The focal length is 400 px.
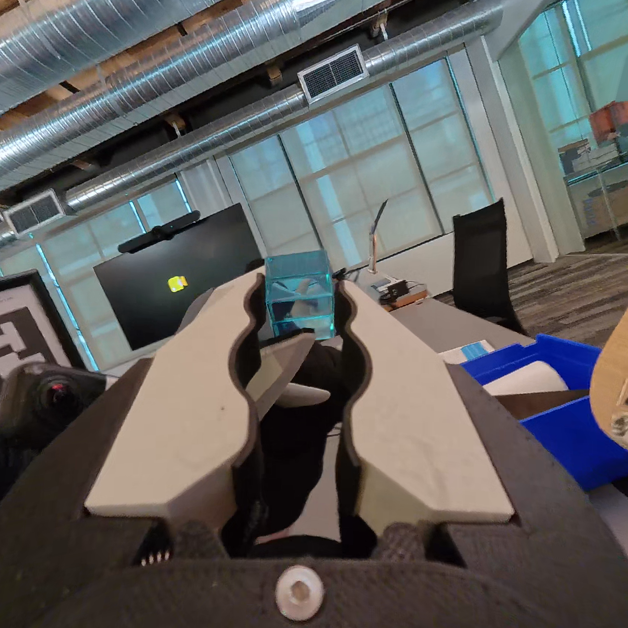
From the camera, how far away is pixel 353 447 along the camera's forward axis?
7.3 cm

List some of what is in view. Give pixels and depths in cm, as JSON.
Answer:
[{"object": "cube", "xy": [299, 298], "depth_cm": 14.0}, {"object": "dark screen", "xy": [179, 273], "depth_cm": 394.3}, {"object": "blue bin", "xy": [565, 411], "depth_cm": 39.1}]

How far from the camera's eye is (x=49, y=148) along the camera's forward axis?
10.542 feet

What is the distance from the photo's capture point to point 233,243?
388.9 centimetres

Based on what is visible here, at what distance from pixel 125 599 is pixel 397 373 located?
64mm

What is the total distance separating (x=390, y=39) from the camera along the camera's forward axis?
13.971 ft

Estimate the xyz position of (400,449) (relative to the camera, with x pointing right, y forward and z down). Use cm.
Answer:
(1.5, 7.3, 2.5)

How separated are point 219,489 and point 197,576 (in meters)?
0.018

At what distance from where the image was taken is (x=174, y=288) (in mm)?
3963

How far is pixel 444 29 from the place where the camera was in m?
4.214

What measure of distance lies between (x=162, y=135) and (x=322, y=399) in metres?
5.360

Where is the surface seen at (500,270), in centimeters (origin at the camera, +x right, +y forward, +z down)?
(66.9, 147.0, -15.4)

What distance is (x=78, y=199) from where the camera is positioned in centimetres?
455.5

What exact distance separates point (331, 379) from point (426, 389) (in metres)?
0.157

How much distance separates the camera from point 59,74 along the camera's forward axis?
2.610m
